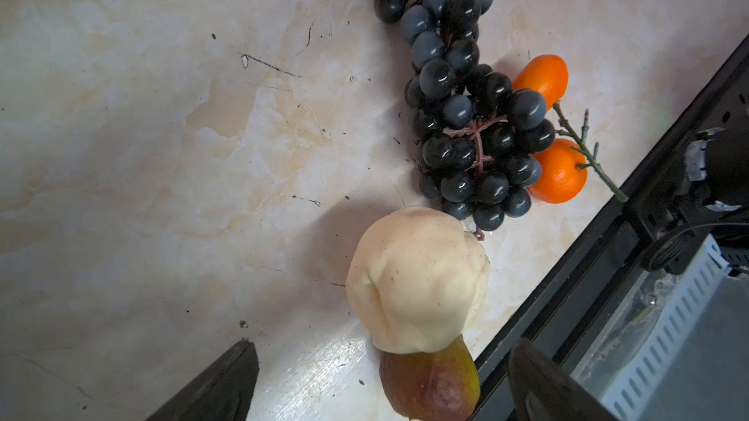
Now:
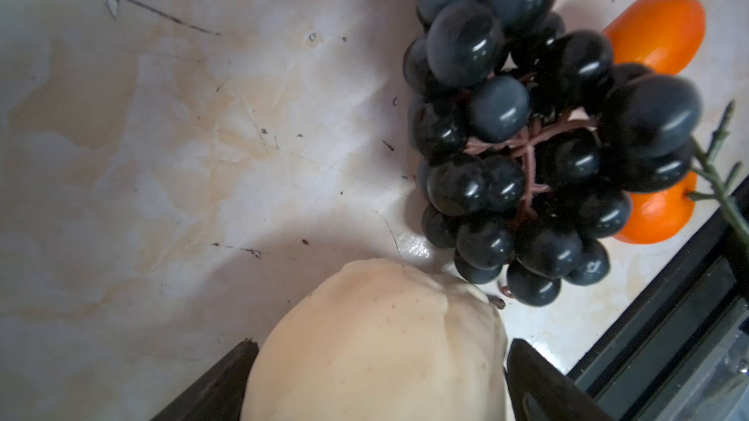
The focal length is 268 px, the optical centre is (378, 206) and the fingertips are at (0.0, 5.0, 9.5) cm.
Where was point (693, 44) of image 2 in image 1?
[563, 82]
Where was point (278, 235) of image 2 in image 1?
[331, 192]
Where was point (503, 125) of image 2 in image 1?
[460, 118]
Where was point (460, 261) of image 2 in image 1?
[444, 201]
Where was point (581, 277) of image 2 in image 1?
[515, 210]
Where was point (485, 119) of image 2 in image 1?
[450, 116]
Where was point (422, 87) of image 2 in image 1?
[417, 102]
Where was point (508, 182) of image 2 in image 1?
[466, 151]
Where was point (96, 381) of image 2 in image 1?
[219, 279]
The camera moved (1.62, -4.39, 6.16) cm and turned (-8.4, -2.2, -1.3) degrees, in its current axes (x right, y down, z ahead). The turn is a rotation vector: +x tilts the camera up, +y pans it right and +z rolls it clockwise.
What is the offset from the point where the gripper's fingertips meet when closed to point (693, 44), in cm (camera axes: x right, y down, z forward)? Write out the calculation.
Same point in image 1: (563, 82)
Lens distortion: small
Corrected for the turn = (563, 82) rotated by (8.4, 2.2, 1.3) degrees = (599, 31)
Disparity in x = 599 - 693 = -94 px
Pixels from centre = 599 - 378 = 221 px
Depth = (focal length * move right - pixels from centre * move ahead) / disparity = (268 * 1.62 - 221 * 6.16) / (-94) = (434.16 - 1361.36) / (-94) = -927.2 / (-94) = 9.9 cm
Right of the camera ~ 11.7 cm
Down from the camera ~ -5.6 cm
From the fingertips = (right, down, depth) - fingertips = (11.7, -5.6, 9.9) - (0.0, 5.0, 9.5) = (11.7, -10.6, 0.4) cm
Would the fingertips close on that exact spot? no
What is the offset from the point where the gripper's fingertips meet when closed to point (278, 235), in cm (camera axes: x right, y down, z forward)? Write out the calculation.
Same point in image 1: (331, 192)
Lens distortion: small
Corrected for the turn = (331, 192) rotated by (8.4, 2.2, 1.3) degrees = (342, 151)
Disparity in y = 151 - 235 = -84 px
Pixels from centre = 151 - 206 = -55 px
Depth = (focal length * move down - pixels from centre * move ahead) / disparity = (268 * (-4.39) - (-55) * 6.16) / (-84) = (-1176.52 - (-338.8)) / (-84) = -837.72 / (-84) = 10.0 cm
Right of the camera = (x - centre x) * depth / focal length = (278 - 378) * 10.0 / 268 = -3.7 cm
Down from the camera = (y - centre y) * depth / focal length = (235 - 206) * 10.0 / 268 = 1.1 cm
From the fingertips = (right, down, depth) - fingertips = (-3.7, 1.1, 10.0) - (0.0, 5.0, 9.5) = (-3.7, -3.9, 0.5) cm
Would the fingertips close on that exact spot? no
